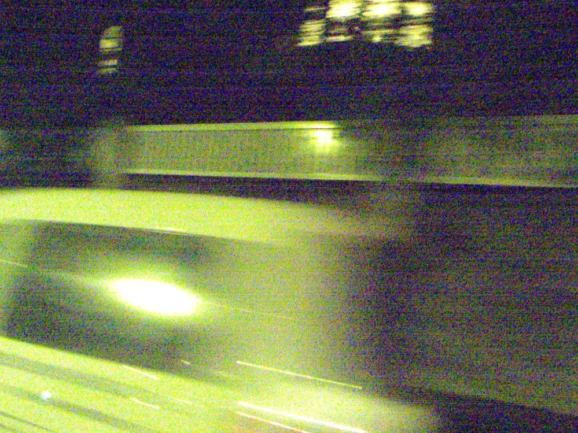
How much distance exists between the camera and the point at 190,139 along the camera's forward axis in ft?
24.1

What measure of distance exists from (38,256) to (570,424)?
14.8 feet

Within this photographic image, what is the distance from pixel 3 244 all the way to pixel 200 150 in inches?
209

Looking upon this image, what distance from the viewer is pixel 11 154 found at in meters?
7.48

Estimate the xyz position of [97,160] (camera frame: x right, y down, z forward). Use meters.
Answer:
(-2.69, -0.76, 7.84)

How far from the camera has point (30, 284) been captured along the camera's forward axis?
2431mm

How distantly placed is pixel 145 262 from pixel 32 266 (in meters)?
0.61

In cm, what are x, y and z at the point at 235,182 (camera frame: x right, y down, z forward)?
(-69, -40, 708)

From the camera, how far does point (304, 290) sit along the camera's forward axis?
6.57 ft

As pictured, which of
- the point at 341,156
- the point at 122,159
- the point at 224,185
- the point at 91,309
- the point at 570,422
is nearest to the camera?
the point at 91,309

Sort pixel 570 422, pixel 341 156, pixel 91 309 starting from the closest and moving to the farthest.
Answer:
pixel 91 309 < pixel 570 422 < pixel 341 156

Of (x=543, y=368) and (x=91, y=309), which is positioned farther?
(x=543, y=368)

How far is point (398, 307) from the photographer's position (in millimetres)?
2543

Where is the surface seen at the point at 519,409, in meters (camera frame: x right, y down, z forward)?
(2.01, 1.64, 5.12)

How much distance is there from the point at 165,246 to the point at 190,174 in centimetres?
512

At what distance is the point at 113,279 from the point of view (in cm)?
226

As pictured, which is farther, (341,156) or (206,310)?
(341,156)

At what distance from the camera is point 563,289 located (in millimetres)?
5141

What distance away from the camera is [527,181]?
6.37m

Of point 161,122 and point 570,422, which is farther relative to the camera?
point 161,122

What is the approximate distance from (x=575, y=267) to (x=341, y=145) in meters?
2.25

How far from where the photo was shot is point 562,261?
205 inches

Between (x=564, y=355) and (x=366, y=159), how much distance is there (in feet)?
8.68
